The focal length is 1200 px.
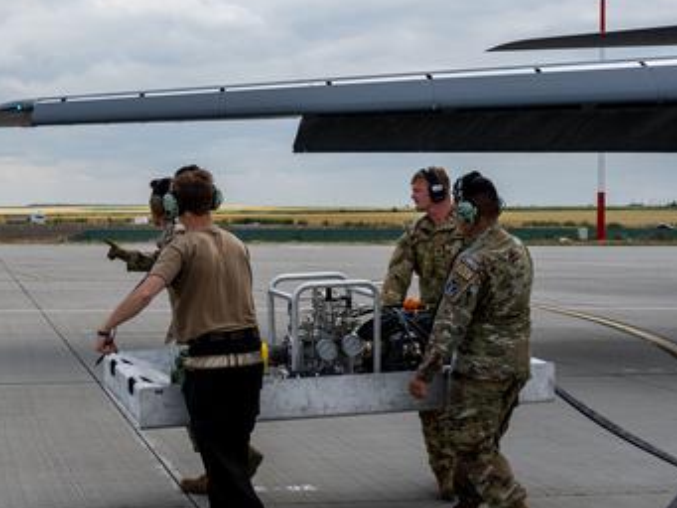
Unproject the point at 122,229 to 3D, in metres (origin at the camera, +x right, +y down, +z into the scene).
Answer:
(-10.12, -1.16, 55.65)

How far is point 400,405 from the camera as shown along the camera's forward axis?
22.6ft

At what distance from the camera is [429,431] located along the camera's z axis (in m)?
7.24

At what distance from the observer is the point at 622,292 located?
80.9ft

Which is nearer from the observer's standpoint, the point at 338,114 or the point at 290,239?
the point at 338,114

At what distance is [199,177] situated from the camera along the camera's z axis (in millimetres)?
5850

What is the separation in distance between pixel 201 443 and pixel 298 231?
49131mm

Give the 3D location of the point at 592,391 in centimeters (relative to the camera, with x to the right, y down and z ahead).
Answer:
(240, 133, 1204)

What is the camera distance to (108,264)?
106 feet

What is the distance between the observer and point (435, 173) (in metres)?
7.70

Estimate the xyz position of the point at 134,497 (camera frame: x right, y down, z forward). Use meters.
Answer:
(-1.25, 1.50, 7.30)

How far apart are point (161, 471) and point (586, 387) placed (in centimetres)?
559

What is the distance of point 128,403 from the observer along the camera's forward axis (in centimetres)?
625

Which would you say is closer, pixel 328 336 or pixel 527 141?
pixel 328 336

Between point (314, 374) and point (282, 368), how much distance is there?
549 mm

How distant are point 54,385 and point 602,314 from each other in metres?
10.9

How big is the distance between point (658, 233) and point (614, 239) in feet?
10.3

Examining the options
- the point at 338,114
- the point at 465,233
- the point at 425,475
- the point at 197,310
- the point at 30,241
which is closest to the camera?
the point at 197,310

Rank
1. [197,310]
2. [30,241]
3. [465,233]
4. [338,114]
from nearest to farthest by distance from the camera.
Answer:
[197,310]
[465,233]
[338,114]
[30,241]

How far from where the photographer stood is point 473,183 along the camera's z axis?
6.53 metres

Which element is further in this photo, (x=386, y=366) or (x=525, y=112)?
(x=525, y=112)

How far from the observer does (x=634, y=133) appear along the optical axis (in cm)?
1494

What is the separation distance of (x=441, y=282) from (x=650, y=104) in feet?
20.2
